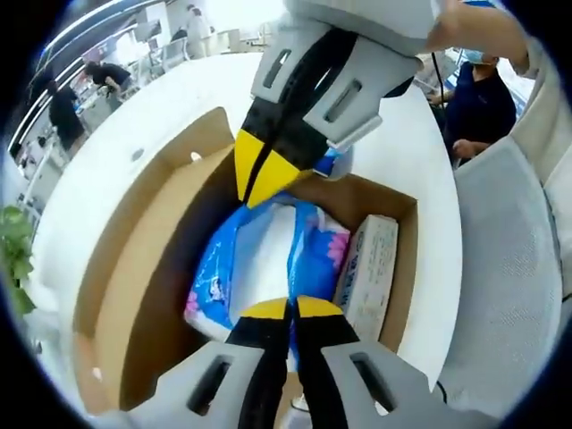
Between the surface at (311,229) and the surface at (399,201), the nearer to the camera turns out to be the surface at (399,201).
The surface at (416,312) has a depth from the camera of 15 cm.
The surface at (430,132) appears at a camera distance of 32 cm.
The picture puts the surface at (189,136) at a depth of 17 cm.
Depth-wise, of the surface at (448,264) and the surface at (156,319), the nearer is the surface at (156,319).
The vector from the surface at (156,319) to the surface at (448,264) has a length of 32 cm.
